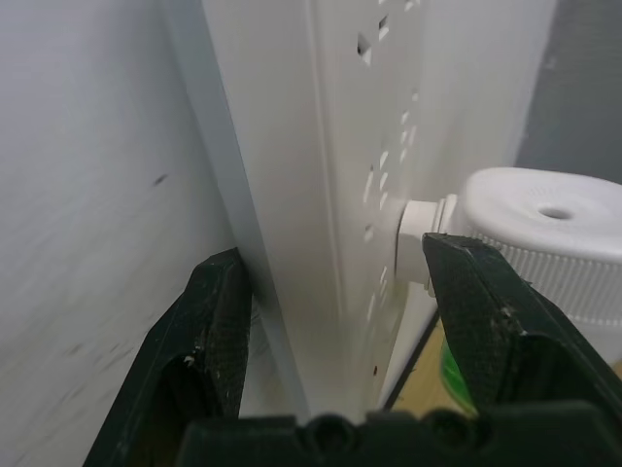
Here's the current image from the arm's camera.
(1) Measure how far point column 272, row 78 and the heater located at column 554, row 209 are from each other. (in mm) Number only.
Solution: 97
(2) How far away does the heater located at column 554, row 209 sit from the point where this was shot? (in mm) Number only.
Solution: 115
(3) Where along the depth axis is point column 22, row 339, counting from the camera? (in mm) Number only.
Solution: 70
